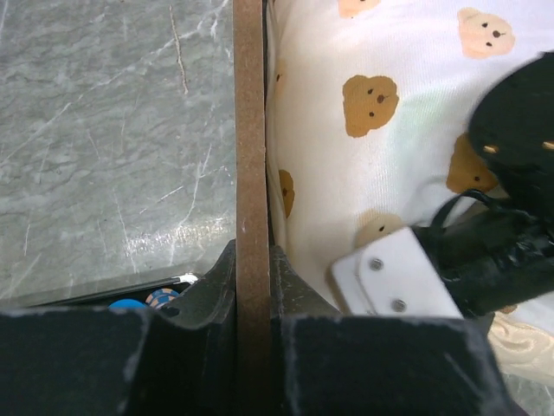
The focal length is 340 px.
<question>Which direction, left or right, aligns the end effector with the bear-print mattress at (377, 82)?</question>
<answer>right</answer>
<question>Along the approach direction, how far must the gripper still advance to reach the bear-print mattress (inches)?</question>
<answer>4.0 in</answer>
